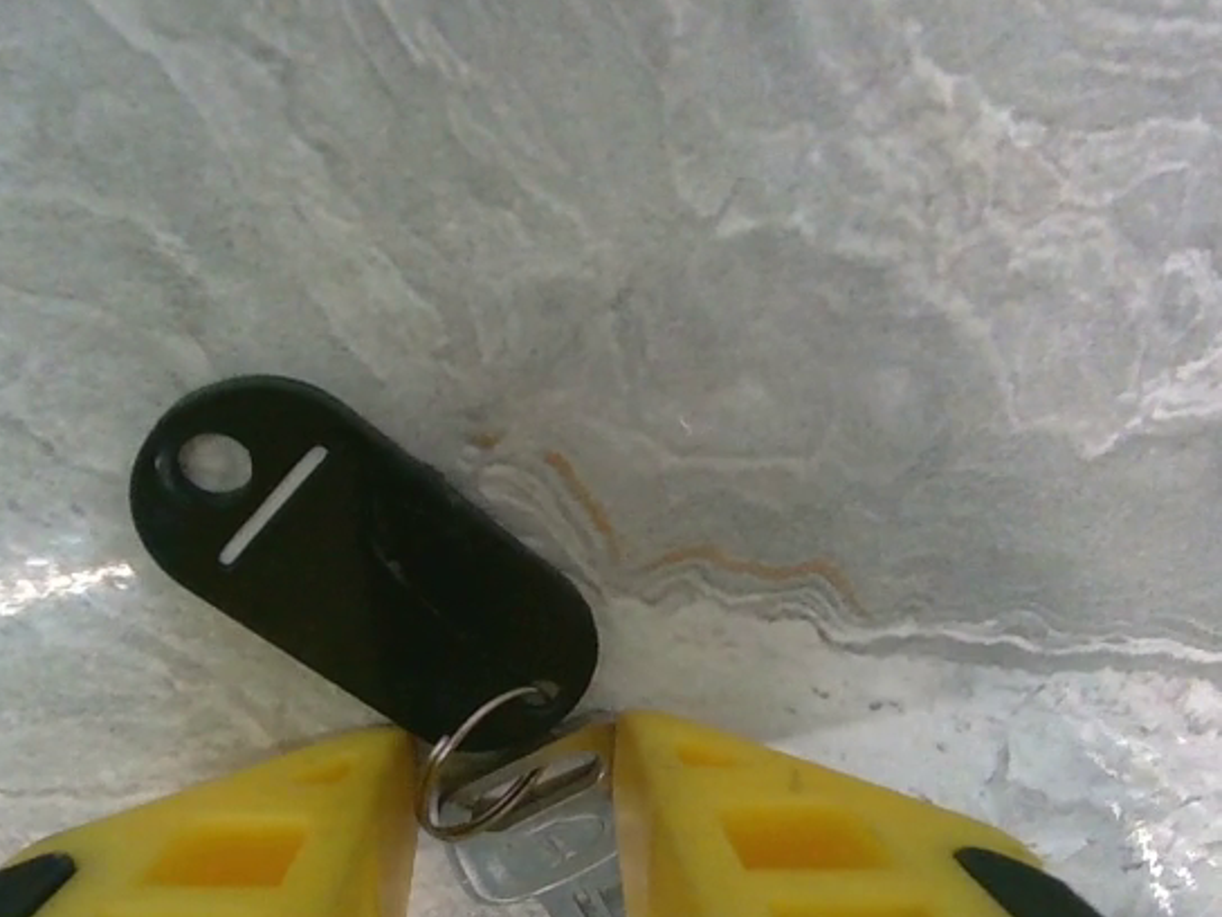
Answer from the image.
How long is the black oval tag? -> It's about 1.9 in long.
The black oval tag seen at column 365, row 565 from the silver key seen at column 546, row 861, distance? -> Around 1.8 in.
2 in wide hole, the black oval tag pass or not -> yes
